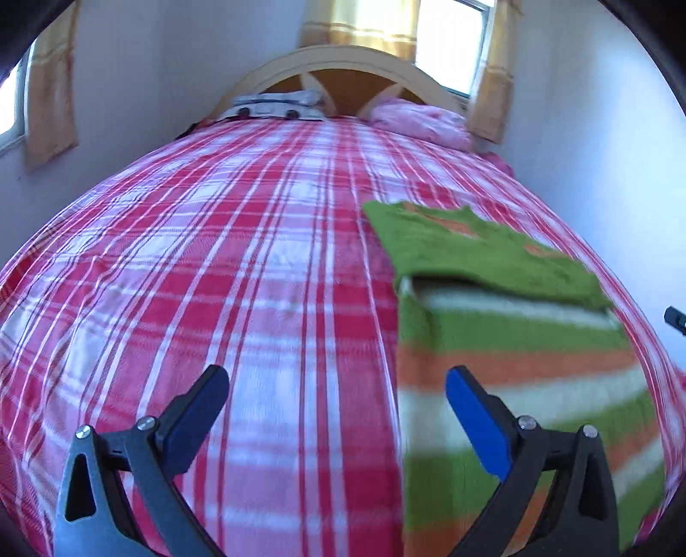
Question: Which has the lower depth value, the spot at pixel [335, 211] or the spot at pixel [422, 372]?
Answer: the spot at pixel [422, 372]

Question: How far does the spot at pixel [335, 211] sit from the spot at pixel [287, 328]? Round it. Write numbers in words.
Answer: eight inches

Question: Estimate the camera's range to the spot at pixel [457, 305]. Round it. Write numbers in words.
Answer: nine inches

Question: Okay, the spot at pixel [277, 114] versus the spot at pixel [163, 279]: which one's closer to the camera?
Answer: the spot at pixel [163, 279]

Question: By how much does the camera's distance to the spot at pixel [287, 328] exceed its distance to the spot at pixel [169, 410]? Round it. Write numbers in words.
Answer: five inches

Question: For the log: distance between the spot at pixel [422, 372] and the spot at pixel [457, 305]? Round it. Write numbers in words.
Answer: three inches

